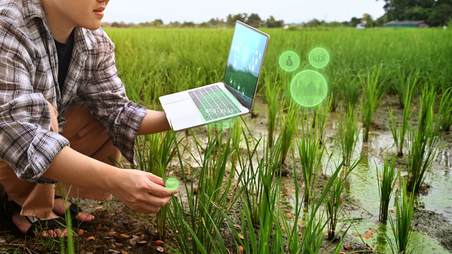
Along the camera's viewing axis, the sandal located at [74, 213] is 167 cm out.
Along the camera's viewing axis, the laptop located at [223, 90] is 175 cm out.
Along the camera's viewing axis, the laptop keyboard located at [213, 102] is 166 cm out.
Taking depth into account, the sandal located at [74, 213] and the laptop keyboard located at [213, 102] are 53 cm apart.
